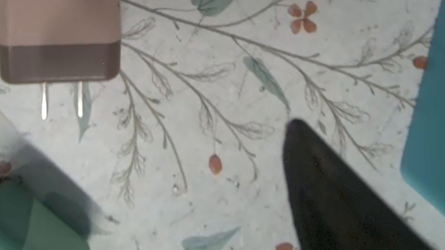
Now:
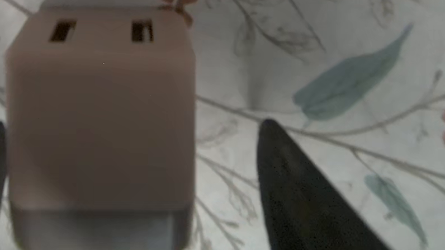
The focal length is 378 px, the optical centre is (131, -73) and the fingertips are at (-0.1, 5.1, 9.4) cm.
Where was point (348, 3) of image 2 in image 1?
out of view
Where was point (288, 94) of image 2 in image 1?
out of view
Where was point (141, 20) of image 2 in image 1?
out of view
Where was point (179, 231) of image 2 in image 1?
[110, 61]
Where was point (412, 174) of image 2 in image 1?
[274, 55]
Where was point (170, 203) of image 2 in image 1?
[105, 38]
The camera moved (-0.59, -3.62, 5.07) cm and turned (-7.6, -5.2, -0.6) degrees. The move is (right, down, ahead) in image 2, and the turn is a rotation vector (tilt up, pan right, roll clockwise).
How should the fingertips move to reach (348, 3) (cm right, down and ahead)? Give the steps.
Same point in image 1: out of view, so can't triangulate
Estimated depth ~ 9.8 cm
Right of the camera ~ 5.6 cm
Down from the camera ~ 1.8 cm
Offset = (right, down, depth) - fingertips = (5.6, 1.8, 9.8) - (-0.1, 5.1, 9.4) = (5.7, -3.3, 0.4) cm
Between the fingers? no
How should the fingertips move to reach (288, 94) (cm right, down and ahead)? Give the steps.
Same point in image 1: out of view, so can't triangulate
Estimated depth ~ 10.3 cm
Right of the camera ~ 4.3 cm
Down from the camera ~ 4.3 cm
Offset = (right, down, depth) - fingertips = (4.3, 4.3, 10.3) - (-0.1, 5.1, 9.4) = (4.4, -0.8, 0.9) cm
Between the fingers? maybe
